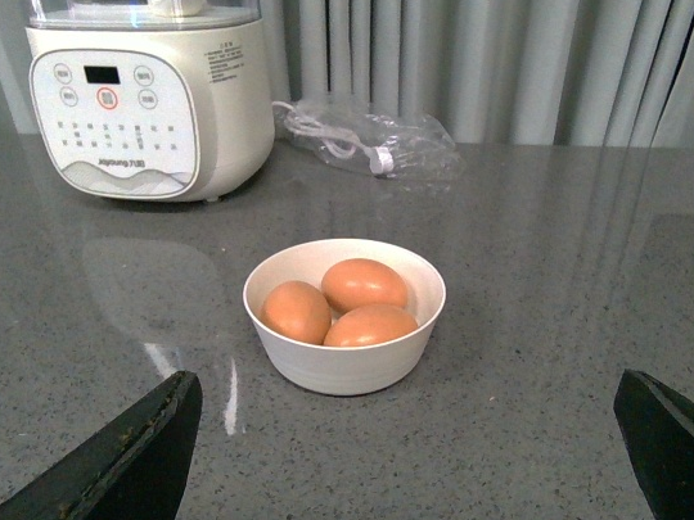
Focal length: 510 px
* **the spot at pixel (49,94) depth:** 44.7 centimeters
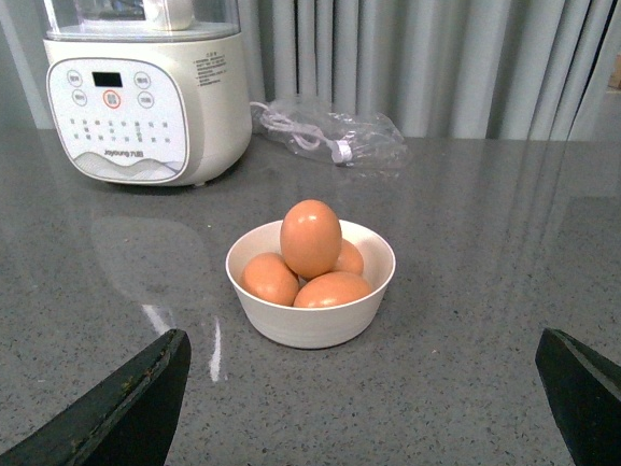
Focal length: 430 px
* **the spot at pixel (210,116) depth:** 47.1 centimeters
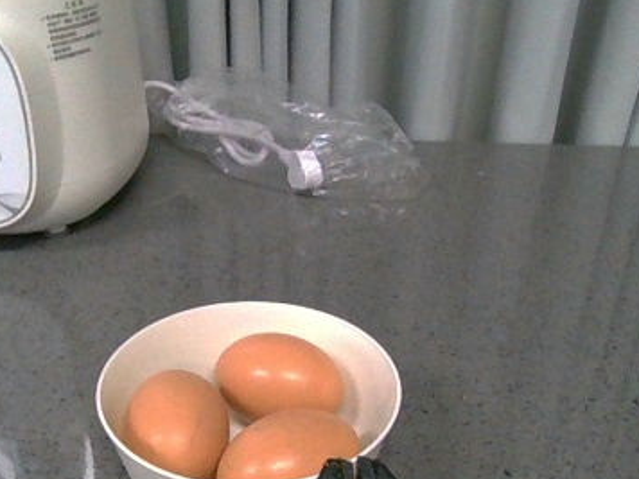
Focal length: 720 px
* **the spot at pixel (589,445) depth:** 31.6 centimeters
